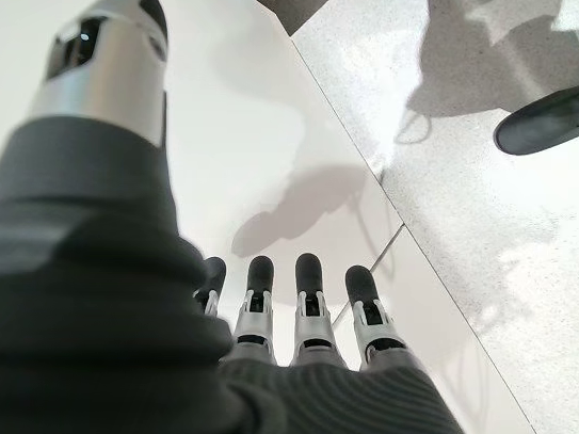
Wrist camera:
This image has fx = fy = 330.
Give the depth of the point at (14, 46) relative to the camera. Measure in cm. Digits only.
14.8
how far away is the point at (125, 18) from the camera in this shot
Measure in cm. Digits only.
7.0
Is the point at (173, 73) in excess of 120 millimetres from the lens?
yep
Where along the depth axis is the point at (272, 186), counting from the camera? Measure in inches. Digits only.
10.8
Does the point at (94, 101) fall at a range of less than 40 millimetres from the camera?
nope
